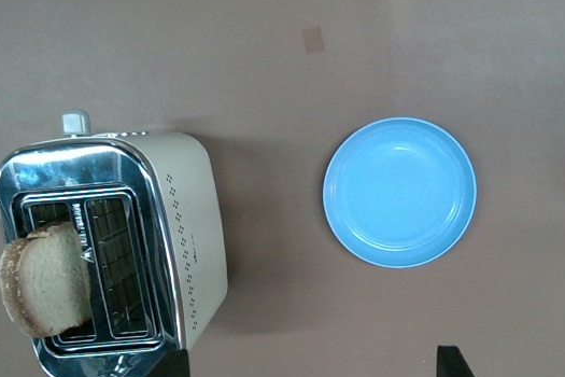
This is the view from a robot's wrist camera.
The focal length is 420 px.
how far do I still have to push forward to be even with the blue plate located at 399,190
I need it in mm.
Approximately 398 mm.

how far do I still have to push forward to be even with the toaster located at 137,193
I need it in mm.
Approximately 222 mm.

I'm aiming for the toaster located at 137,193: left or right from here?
Left.

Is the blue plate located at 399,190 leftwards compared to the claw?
no

